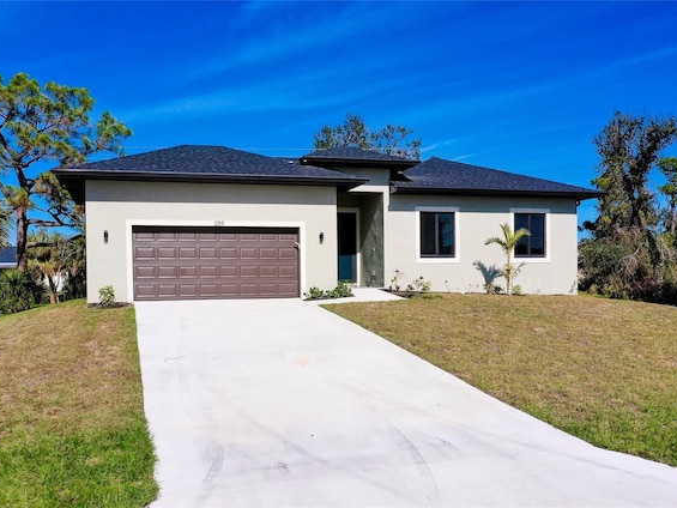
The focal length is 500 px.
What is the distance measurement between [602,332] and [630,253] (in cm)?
1388

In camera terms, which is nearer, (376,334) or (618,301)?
(376,334)

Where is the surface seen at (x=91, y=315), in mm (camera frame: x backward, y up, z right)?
(-11520, -1430, -5725)

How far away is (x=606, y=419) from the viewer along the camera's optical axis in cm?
576

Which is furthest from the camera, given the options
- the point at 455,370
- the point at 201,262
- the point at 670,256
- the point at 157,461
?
the point at 670,256

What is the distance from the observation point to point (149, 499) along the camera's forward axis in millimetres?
3819

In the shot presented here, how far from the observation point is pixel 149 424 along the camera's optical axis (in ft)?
17.7

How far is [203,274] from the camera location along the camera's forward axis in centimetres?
1365

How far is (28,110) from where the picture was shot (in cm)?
2454

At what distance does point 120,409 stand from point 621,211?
28.0m

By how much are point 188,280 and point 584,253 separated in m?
17.8

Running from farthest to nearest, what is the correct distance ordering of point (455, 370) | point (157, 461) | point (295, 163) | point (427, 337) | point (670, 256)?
point (670, 256), point (295, 163), point (427, 337), point (455, 370), point (157, 461)

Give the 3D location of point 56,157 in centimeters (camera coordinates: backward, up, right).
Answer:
(-2475, 481, -1405)

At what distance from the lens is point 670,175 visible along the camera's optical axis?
2784cm

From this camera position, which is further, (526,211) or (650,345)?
(526,211)

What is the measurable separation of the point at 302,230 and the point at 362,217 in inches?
163

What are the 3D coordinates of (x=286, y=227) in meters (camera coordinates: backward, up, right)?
(-14.23, 0.77, -1.47)

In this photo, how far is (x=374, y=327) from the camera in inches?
406

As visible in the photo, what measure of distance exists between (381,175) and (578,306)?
7.00 metres

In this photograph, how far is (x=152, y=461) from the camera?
14.7 ft

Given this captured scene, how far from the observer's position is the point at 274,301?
44.5 ft

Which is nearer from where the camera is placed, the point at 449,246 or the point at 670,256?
the point at 449,246

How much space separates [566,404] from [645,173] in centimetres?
2392
